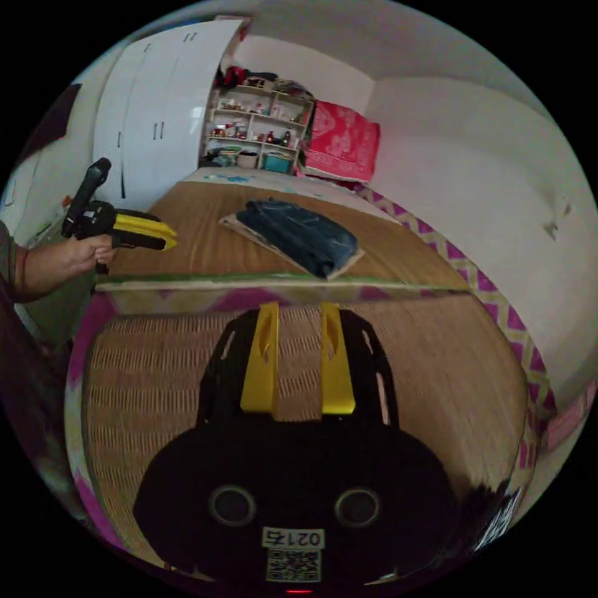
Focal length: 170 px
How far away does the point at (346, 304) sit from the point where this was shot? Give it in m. 0.552 m
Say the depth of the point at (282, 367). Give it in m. 0.365 m
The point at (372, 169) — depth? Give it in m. 2.137 m
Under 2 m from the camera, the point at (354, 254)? Yes
